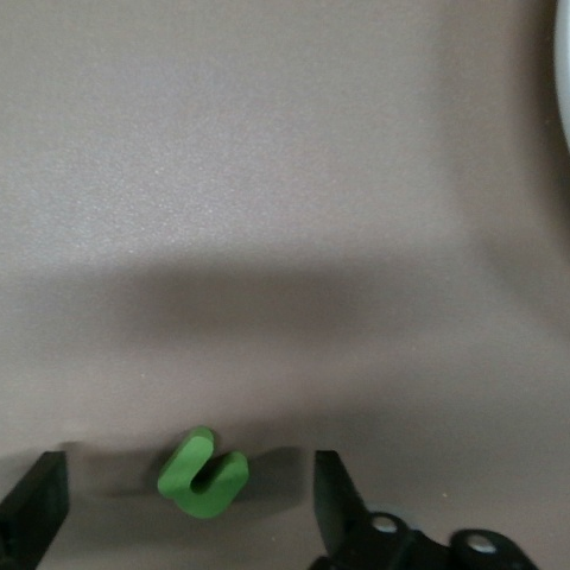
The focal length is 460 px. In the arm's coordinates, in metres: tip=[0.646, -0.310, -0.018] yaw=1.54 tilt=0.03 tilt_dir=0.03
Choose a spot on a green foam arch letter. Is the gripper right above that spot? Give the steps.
Green foam arch letter: pixel (204, 499)
Spot straight below the gripper: (190, 464)
Error right in the image: about 0.005 m
Error up in the image: about -0.003 m
Image right, in the arm's axes = (cos(yaw), sin(yaw)) = (cos(1.54), sin(1.54)) = (0.031, 1.000)
Image up, in the arm's axes = (-sin(yaw), cos(yaw)) = (-1.000, 0.031)
Move = error right * image right + error up * image up = 0.005 * (0.031, 1.000) + (-0.003) * (-1.000, 0.031) = (0.003, 0.005) m
Goal = tip + move = (0.646, -0.310) + (0.003, 0.005) = (0.649, -0.305) m
Length of the move = sqrt(0.003^2 + 0.005^2) = 0.006 m
Lined up (within 0.02 m)? 0.006 < 0.02, so yes
